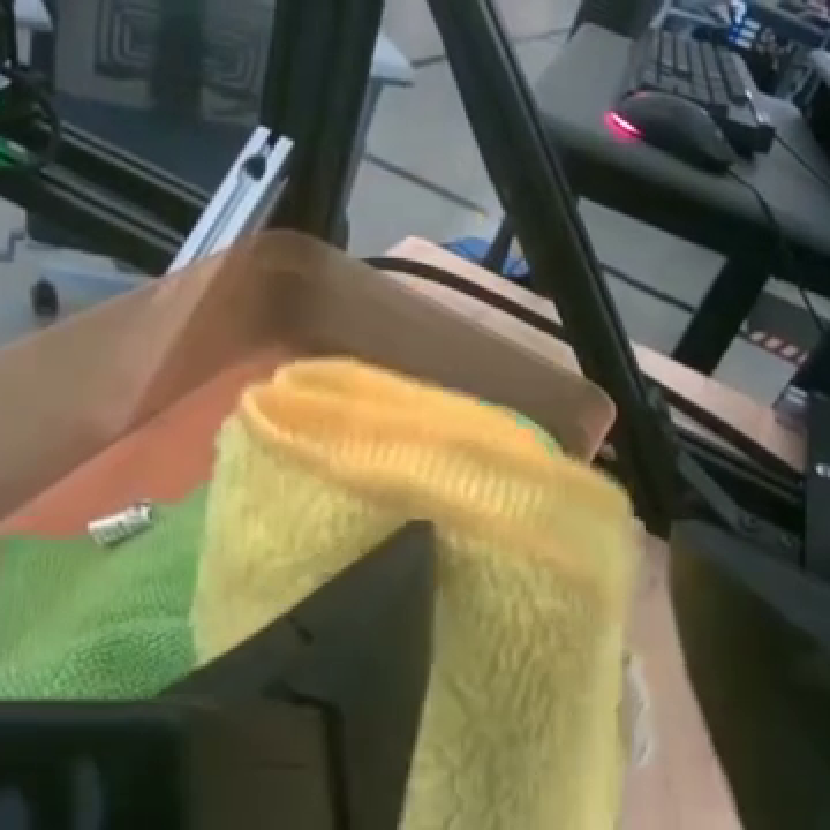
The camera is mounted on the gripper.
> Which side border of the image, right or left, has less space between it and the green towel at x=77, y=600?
Left
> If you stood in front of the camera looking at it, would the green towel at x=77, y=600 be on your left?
No
